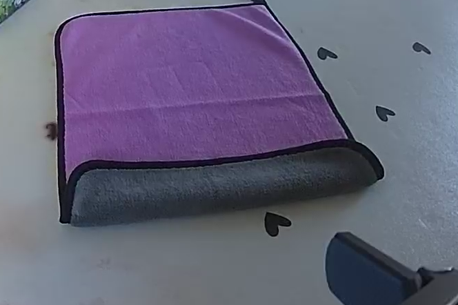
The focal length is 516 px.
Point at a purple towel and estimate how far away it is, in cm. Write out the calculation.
Position in the image: (192, 83)
Edge pixels: (55, 122), (332, 102)
Apparent size = sqrt((332 - 55)^2 + (122 - 102)^2) = 278 px
Physical size ≈ 29.9 cm
Depth = focal length * physical size / apparent size = 516 * 29.9 / 278 = 55.5 cm
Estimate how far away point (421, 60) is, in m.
0.627
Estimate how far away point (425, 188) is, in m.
0.465
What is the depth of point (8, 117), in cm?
51.2
